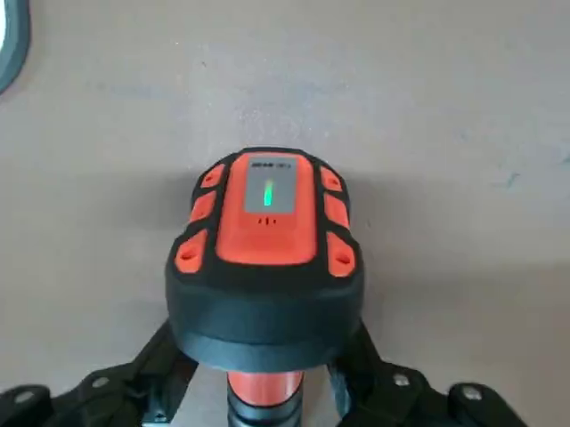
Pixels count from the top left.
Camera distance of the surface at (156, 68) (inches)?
approx. 7.0 inches
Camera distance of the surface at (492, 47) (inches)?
approx. 7.0 inches
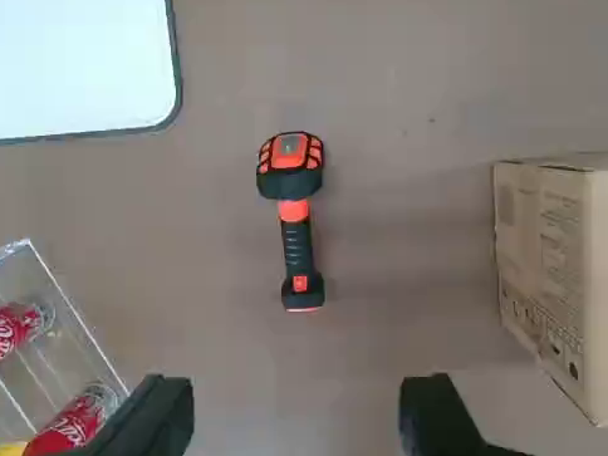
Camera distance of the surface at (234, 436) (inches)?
approx. 25.7 inches
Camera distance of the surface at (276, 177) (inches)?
approx. 19.3 inches
